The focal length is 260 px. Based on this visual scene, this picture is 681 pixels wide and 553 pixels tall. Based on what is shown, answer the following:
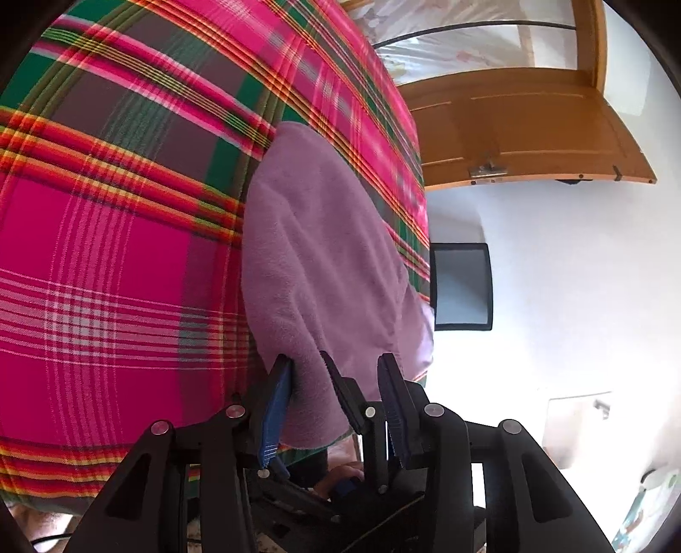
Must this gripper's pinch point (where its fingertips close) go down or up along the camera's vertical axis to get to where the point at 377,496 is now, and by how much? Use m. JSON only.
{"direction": "down", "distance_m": 0.095}

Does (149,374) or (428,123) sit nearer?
(149,374)

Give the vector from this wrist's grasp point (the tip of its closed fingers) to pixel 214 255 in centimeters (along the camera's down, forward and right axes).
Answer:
(-5.5, 0.4, -7.0)

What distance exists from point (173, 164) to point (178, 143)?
1.4 cm

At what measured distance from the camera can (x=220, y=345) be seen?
13.5 cm

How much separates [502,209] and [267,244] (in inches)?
55.72

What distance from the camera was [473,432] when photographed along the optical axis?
7.0 cm

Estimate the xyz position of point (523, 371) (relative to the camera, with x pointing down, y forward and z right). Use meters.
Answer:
(0.372, 0.973, 0.863)

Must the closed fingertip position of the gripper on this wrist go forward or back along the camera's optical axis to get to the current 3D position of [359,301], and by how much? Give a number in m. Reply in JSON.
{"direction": "forward", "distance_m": 0.086}

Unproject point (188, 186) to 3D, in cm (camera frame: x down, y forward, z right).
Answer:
(-5.8, 11.8, -8.2)

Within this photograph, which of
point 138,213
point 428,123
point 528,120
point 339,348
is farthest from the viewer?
point 428,123

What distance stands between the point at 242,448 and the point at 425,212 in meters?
0.62

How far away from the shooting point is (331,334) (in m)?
0.19

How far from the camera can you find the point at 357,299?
0.21 metres

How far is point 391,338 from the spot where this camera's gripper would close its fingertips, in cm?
14.9

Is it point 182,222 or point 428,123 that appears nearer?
point 182,222

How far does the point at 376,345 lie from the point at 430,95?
5.740 ft

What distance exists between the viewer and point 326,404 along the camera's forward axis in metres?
0.13

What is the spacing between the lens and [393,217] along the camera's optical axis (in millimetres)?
390

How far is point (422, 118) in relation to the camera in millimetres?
1238

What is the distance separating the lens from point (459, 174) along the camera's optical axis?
1.03 metres

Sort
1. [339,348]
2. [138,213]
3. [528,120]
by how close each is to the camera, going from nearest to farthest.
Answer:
[138,213] → [339,348] → [528,120]

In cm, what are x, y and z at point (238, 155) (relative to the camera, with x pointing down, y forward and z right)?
(-8.9, 14.6, -6.6)

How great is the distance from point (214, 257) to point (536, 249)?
139.1cm

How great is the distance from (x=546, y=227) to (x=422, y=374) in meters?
1.14

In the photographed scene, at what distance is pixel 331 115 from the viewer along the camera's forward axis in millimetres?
246
